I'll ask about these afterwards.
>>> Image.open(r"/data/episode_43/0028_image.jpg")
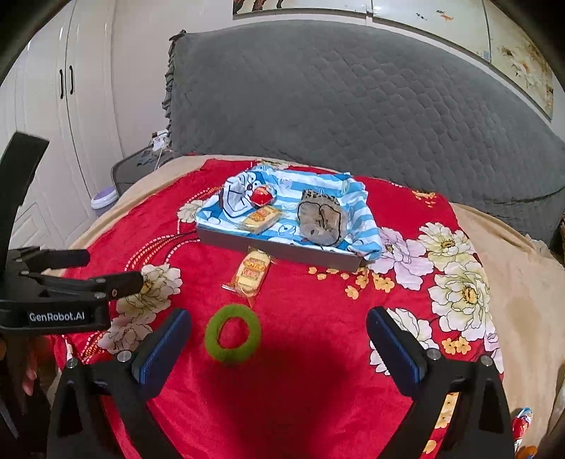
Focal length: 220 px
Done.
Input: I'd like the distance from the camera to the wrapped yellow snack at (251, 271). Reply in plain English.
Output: Somewhere near 0.325 meters.
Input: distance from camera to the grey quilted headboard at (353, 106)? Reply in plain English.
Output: It's about 0.581 meters away.
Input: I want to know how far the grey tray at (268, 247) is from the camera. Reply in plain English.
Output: Roughly 0.366 meters.
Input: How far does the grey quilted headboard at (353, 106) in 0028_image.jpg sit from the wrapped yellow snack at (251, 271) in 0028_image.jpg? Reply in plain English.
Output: approx 0.633 meters
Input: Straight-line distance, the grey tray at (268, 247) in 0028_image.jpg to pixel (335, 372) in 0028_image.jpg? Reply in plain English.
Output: Somewhere around 0.224 meters.
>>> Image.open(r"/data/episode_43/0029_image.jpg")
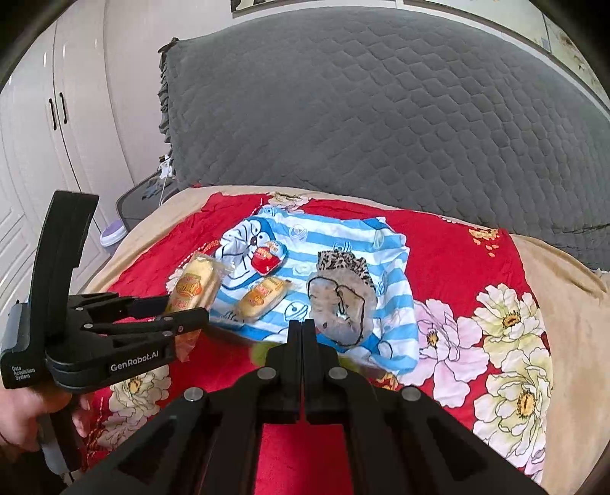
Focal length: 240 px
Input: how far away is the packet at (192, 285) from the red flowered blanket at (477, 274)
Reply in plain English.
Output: Around 0.436 meters, point to point.
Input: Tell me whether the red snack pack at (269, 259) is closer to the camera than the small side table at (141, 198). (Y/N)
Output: Y
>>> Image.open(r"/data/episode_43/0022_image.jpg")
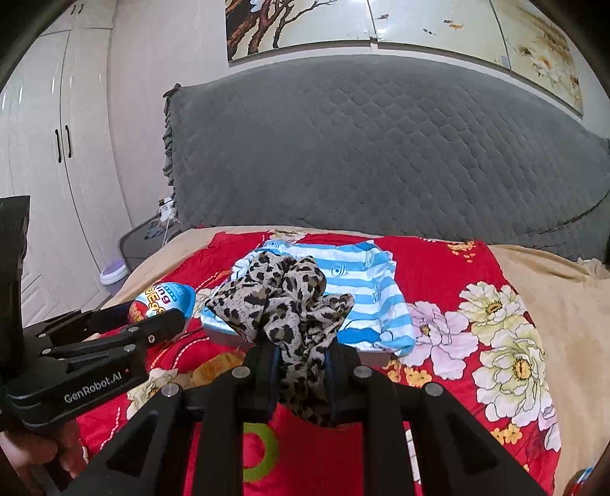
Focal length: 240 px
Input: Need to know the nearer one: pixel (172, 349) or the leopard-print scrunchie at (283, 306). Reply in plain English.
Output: I'd say the leopard-print scrunchie at (283, 306).
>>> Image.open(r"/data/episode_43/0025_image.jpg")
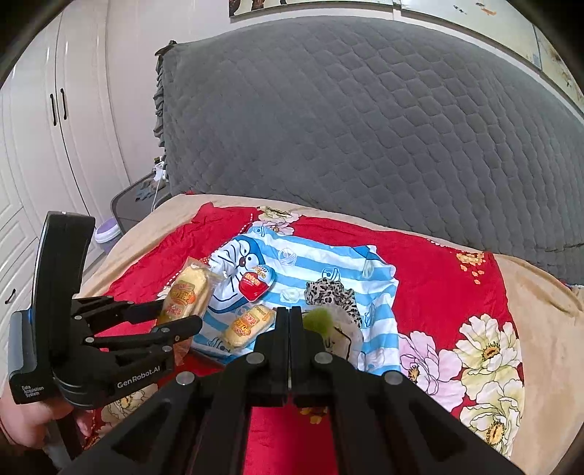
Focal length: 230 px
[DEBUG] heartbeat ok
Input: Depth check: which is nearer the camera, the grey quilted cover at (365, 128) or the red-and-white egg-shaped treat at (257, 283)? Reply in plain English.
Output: The nearer one is the red-and-white egg-shaped treat.
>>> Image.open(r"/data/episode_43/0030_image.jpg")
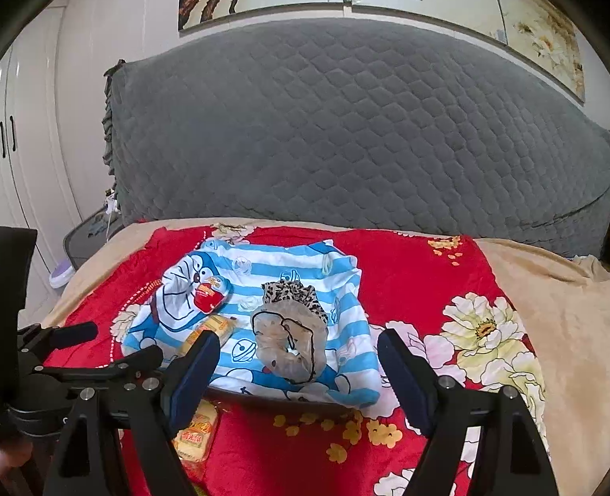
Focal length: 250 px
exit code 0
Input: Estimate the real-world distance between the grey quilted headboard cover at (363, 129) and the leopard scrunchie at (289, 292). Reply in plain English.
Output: Close to 0.434 meters.
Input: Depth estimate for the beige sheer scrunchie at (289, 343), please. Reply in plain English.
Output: 0.280 meters from the camera.
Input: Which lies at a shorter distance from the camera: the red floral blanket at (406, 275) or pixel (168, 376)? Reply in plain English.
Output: Pixel (168, 376) is in front.
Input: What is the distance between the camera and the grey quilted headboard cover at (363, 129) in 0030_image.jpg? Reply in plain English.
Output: About 0.532 meters.
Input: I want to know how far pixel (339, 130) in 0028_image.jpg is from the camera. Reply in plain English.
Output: Depth: 0.642 meters.
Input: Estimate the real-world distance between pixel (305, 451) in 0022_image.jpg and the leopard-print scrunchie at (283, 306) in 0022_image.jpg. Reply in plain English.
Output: Somewhere around 0.224 meters.
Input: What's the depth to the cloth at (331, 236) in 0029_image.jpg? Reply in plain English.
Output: Looks like 0.420 meters.
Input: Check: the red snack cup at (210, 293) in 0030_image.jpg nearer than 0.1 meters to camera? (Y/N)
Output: N
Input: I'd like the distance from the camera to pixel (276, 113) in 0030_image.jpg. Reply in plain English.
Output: Around 0.543 meters.
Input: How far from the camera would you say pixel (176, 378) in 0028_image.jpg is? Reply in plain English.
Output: I'd say 0.206 meters.
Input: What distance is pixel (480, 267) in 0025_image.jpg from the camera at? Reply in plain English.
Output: Approximately 0.367 meters.
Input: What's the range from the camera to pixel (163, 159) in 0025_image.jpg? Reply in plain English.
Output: It's roughly 0.734 meters from the lens.
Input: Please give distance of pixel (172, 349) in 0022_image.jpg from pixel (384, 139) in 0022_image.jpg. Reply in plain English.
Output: Just about 0.735 meters.
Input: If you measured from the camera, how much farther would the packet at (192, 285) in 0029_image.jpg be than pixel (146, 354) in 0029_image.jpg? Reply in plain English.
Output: The packet at (192, 285) in 0029_image.jpg sits 0.090 meters further back.
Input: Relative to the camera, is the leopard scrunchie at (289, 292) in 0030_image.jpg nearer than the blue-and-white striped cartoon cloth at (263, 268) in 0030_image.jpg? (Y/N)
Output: Y
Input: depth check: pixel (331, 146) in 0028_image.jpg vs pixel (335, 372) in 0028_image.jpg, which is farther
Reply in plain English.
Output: Pixel (331, 146) in 0028_image.jpg is the farther one.
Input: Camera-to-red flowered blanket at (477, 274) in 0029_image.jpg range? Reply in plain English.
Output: It's roughly 0.337 meters from the lens.
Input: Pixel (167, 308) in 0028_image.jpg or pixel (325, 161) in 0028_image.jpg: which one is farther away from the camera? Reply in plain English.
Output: I think pixel (325, 161) in 0028_image.jpg.
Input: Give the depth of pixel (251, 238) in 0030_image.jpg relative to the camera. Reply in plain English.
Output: The depth is 0.549 meters.
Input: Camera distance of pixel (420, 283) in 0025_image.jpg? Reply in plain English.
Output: Close to 0.370 meters.
